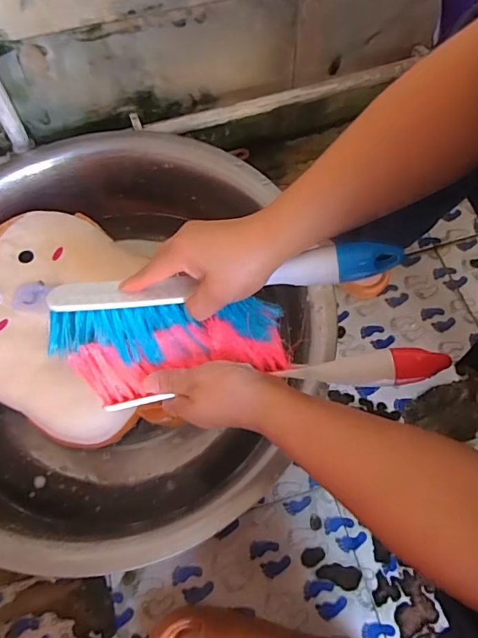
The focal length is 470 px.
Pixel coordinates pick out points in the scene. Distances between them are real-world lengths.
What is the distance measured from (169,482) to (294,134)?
648mm

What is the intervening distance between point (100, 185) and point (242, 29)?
313mm

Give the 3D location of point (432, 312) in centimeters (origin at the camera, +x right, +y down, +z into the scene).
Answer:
(30.5, -1.0, 74.5)

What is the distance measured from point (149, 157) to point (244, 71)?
0.220 m

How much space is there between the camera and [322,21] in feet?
2.367

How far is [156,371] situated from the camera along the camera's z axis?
404 mm

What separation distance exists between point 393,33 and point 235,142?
1.014 feet

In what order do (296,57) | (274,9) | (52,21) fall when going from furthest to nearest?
(296,57), (274,9), (52,21)

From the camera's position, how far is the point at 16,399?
1.875ft

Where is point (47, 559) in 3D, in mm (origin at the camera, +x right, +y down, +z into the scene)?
(-192, 241, 475)

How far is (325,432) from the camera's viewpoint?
1.020ft

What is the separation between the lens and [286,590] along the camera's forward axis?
58.2cm

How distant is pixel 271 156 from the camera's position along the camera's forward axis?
2.906 feet

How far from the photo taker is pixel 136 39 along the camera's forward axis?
66.6cm

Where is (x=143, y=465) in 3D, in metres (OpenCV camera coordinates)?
(-0.127, 0.195, 0.631)

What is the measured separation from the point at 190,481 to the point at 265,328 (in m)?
0.282

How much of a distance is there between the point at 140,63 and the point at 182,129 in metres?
0.112

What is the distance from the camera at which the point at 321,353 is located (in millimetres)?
539

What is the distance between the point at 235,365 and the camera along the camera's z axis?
37.0 cm

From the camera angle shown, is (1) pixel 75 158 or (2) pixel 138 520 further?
(1) pixel 75 158

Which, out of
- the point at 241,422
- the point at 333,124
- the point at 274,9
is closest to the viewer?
the point at 241,422

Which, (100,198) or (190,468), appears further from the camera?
(100,198)

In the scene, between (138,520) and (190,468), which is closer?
(138,520)
